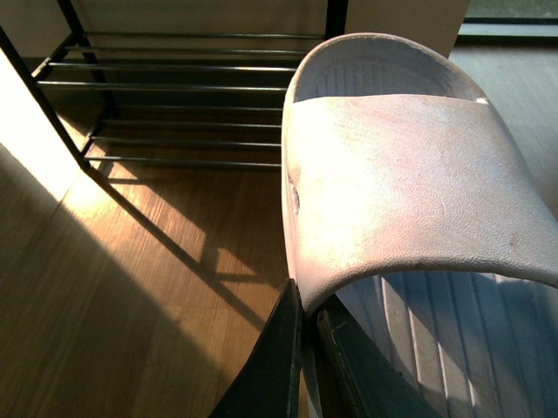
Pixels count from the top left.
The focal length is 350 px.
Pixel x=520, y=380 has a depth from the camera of 10.9 centimeters.
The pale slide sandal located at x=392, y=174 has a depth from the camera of 9.4 centimeters.
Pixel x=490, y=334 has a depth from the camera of 11.8 centimeters.
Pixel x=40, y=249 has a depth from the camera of 61.7 centimeters.
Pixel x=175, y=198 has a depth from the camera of 68.4 centimeters.
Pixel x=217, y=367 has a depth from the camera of 49.8 centimeters.
